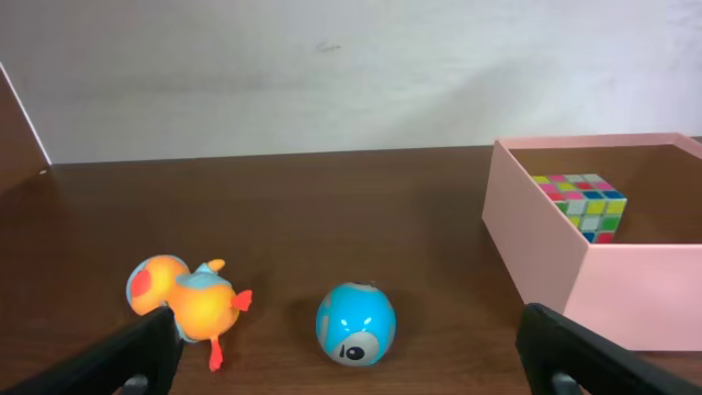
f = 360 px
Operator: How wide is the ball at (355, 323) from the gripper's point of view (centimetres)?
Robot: Probably around 5.7 centimetres.
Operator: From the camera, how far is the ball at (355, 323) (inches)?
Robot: Its depth is about 9.5 inches.
